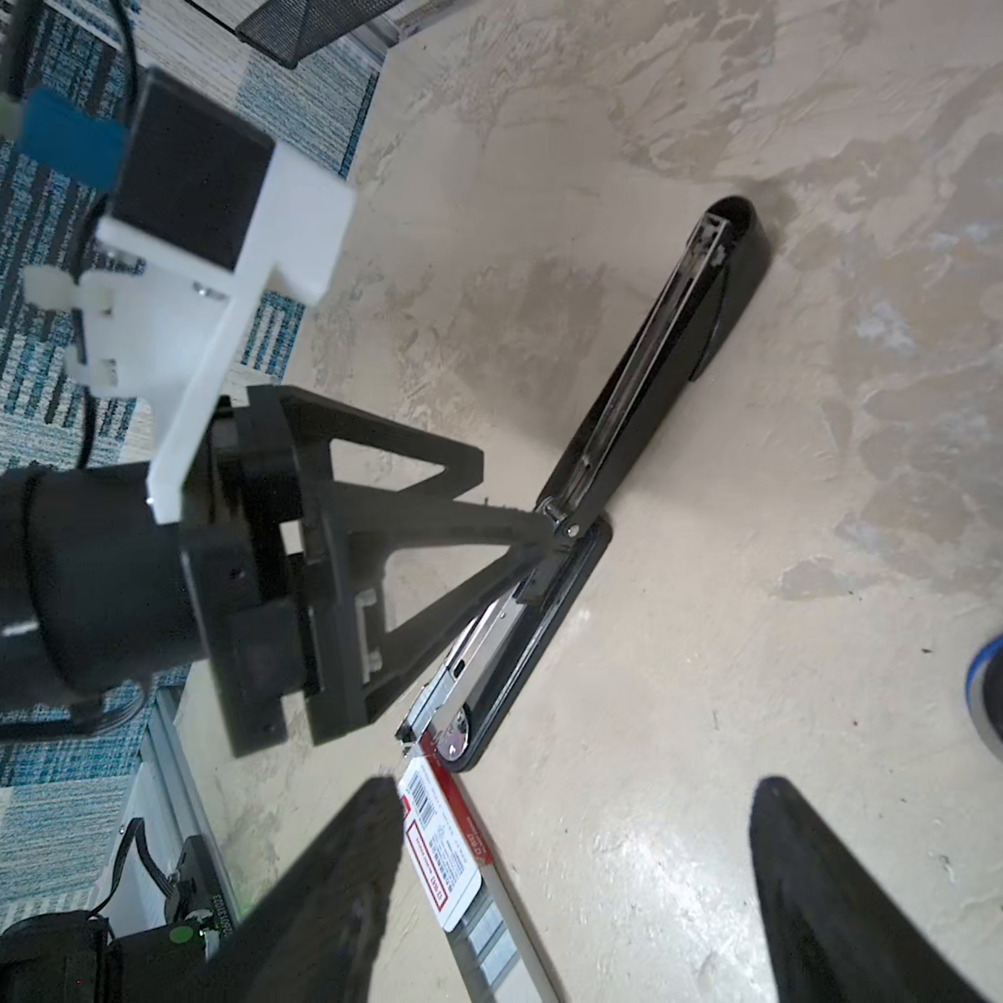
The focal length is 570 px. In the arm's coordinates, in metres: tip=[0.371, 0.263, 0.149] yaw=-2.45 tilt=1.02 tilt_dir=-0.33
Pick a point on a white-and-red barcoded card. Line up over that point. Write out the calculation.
White-and-red barcoded card: at (443, 851)
Where the gripper would land: (824, 762)
Gap right in the image ≈ -0.189 m
Gap up in the image ≈ -0.045 m
Image right, in the arm's axes = (cos(yaw), sin(yaw)) = (cos(-2.45), sin(-2.45)) = (-0.770, -0.638)
Image up, in the arm's axes = (-sin(yaw), cos(yaw)) = (0.638, -0.770)
Move = gap right × image right + gap up × image up = -0.189 × (-0.770, -0.638) + (-0.045) × (0.638, -0.770) = (0.117, 0.155) m
Target = tip + move = (0.371, 0.263) + (0.117, 0.155) = (0.488, 0.418) m
Distance to move = √(0.117² + 0.155²) = 0.194 m
Lined up to begin with (within 0.02 m)? 0.194 ≥ 0.02, so no
